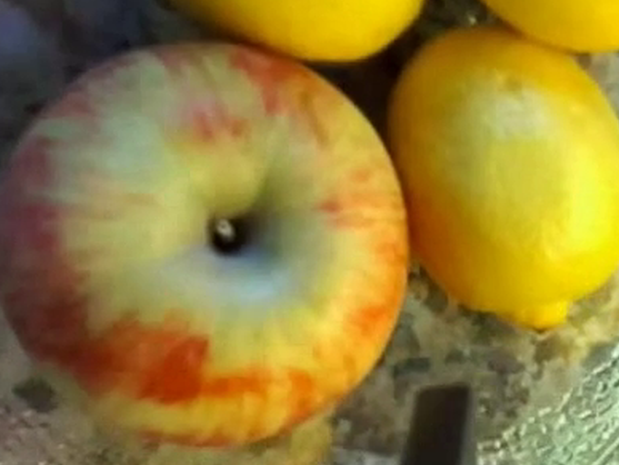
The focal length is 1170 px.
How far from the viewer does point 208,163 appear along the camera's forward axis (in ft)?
0.763

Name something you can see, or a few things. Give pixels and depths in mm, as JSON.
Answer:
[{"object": "lemon", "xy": [512, 179], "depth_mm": 251}, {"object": "red-yellow apple", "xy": [205, 245], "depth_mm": 237}]

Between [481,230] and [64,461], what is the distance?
122 millimetres

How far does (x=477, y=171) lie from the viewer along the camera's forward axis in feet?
0.827

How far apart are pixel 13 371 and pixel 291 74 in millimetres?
112

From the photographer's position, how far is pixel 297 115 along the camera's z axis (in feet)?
0.782

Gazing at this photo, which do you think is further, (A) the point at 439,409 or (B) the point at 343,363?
(B) the point at 343,363

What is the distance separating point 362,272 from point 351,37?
0.051 metres

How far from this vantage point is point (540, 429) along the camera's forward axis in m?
0.330

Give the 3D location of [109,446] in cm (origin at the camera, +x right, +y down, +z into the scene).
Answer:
(-4.9, 5.5, 31.2)

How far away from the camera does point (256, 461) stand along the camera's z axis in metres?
0.322

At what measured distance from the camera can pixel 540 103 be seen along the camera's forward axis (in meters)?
0.254

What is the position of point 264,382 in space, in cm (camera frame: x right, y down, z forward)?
(-0.8, 2.9, 23.2)

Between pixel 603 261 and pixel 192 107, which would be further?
pixel 603 261

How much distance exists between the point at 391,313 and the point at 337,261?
0.019 m

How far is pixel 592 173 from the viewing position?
25.4 centimetres

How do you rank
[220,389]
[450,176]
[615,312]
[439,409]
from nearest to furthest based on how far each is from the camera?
[439,409] → [220,389] → [450,176] → [615,312]

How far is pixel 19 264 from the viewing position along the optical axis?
233 millimetres
